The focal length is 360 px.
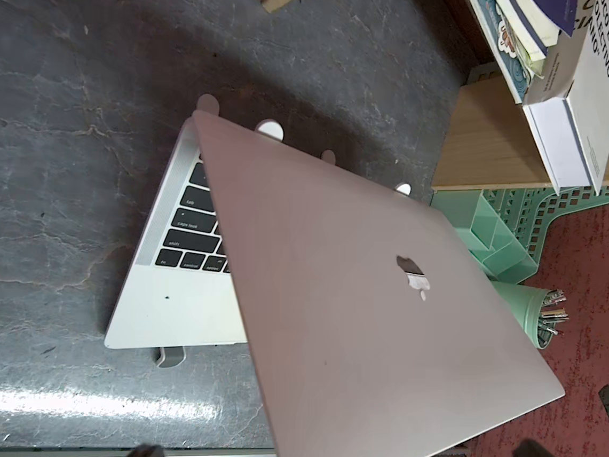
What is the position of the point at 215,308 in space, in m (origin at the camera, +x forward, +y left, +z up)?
(0.349, 0.083, -0.073)

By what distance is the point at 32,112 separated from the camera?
0.996 feet

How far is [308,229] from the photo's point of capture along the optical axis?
0.716 feet

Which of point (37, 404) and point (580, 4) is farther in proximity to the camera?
point (580, 4)

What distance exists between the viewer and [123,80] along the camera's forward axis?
1.116ft

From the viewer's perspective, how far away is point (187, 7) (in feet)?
1.22

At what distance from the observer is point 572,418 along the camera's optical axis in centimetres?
66.2

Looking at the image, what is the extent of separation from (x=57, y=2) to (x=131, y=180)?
13.3 centimetres

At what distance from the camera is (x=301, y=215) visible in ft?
0.74

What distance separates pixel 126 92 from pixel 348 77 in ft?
0.93

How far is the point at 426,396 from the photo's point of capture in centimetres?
17.8

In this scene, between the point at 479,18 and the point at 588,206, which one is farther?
the point at 588,206

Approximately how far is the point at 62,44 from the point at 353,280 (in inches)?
11.52

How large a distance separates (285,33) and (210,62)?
0.349ft

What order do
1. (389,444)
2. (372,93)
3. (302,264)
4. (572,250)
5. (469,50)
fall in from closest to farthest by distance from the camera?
1. (389,444)
2. (302,264)
3. (372,93)
4. (469,50)
5. (572,250)

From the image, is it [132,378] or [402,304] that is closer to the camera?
[402,304]

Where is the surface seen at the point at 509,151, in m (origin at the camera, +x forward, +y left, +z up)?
(0.541, -0.321, 0.111)

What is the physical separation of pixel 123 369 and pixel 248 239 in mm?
246

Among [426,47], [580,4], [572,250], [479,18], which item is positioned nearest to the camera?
[479,18]

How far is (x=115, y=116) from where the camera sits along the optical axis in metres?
0.34

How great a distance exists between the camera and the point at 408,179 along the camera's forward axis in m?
0.59

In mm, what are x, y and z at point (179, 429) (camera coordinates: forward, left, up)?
(379, 130, -199)

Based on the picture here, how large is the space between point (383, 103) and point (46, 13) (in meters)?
0.40
